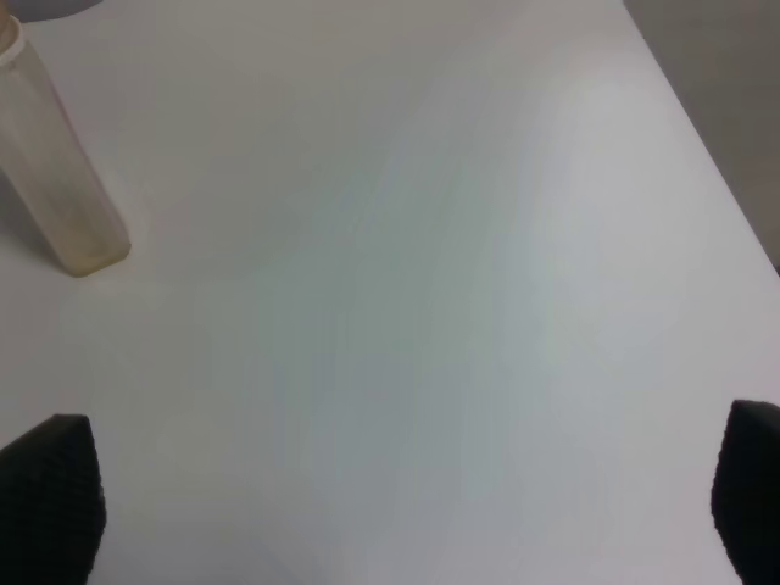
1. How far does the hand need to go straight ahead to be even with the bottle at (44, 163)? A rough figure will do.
In the gripper's forward direction, the gap from the tips to the bottle at (44, 163) measures 0.34 meters.
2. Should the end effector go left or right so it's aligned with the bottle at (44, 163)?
The bottle at (44, 163) is positioned to the gripper's left.
